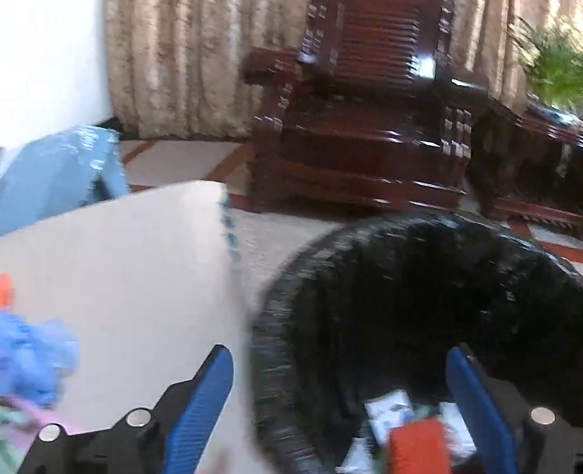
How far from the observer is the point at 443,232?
33.4cm

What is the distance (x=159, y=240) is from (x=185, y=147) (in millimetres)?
1764

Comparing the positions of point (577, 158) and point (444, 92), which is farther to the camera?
point (577, 158)

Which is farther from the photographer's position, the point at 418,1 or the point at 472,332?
the point at 418,1

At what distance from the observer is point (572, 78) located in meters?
0.900

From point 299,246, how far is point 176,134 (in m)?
1.449

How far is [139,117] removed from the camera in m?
2.108

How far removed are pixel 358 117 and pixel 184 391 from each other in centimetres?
129.2

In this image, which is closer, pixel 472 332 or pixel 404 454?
pixel 404 454

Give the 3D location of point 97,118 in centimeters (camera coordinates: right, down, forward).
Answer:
(-145.6, -87.7, 211.9)

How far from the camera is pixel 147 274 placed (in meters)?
0.326

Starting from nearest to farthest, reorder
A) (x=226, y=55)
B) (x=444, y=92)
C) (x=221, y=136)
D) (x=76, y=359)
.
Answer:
1. (x=76, y=359)
2. (x=444, y=92)
3. (x=226, y=55)
4. (x=221, y=136)

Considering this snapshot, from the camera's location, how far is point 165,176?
1.655 metres

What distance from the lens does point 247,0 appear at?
1.561 m

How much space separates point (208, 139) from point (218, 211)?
1.762 meters

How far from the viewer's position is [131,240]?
373 mm

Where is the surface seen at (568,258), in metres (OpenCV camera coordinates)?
(1.133, 0.074, 1.067)

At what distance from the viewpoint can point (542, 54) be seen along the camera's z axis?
891 mm

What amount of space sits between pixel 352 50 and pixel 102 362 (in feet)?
5.290

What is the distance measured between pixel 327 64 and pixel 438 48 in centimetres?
52.9

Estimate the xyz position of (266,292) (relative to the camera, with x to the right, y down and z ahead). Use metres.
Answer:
(-0.020, 0.043, 0.263)

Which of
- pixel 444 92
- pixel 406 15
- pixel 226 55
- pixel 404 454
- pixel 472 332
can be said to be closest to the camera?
pixel 404 454

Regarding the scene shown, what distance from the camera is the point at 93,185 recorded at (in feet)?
2.587
